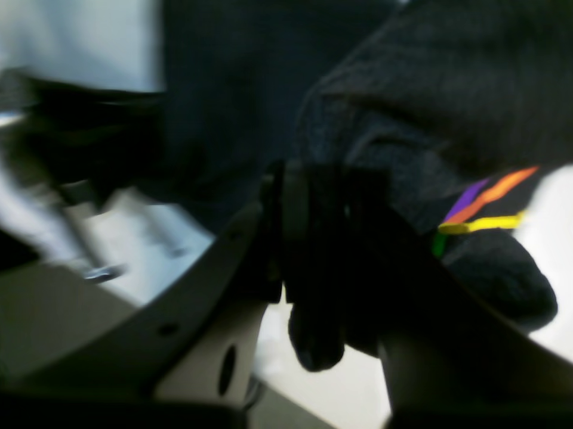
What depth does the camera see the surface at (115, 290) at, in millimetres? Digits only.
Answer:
289
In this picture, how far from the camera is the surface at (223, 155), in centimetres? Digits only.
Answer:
20.4
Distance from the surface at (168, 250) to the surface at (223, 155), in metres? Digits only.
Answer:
0.103
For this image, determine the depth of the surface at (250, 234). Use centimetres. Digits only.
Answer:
8.5
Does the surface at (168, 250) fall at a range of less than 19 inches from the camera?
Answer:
yes
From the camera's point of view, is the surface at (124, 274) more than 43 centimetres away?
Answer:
no
